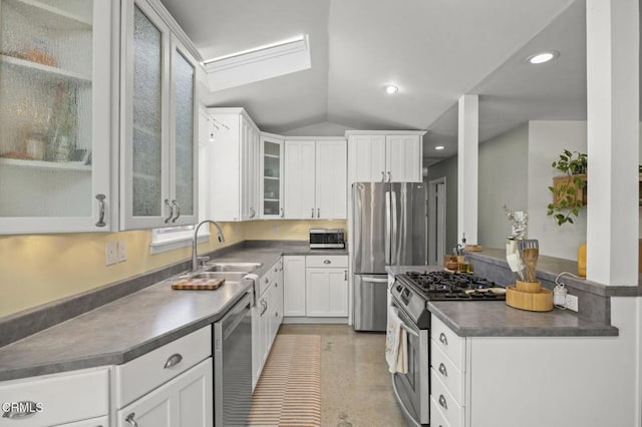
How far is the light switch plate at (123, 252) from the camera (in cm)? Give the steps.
Edge pixels: (122, 240), (122, 261)
Real size ≈ 11.9 cm
Size in pixels = 261 - 240 = 21 px
Focal length ≈ 330 px
Distance = focal length * real size / size in pixels = 330 * 11.9 / 21 = 187.0 cm
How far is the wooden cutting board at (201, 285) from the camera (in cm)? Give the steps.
Edge pixels: (172, 284), (223, 284)
Real size ≈ 31.4 cm
Size in pixels = 223 - 172 = 51 px
Distance = focal length * real size / size in pixels = 330 * 31.4 / 51 = 203.2 cm
